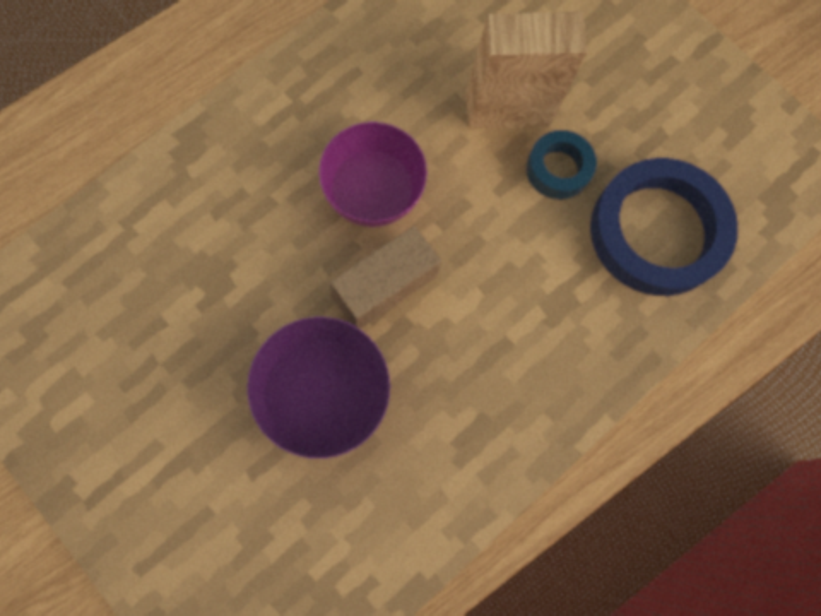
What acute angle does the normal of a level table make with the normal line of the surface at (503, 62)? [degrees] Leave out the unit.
89
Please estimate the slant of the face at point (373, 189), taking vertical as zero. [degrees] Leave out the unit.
90
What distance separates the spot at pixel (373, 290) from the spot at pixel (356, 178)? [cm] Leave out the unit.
12
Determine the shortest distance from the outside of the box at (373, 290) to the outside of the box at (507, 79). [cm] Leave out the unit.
11
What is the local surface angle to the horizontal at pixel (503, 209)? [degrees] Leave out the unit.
0
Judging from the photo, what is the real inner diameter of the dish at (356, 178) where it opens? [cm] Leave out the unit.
8
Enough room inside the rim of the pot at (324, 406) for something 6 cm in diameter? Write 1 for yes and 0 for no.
1
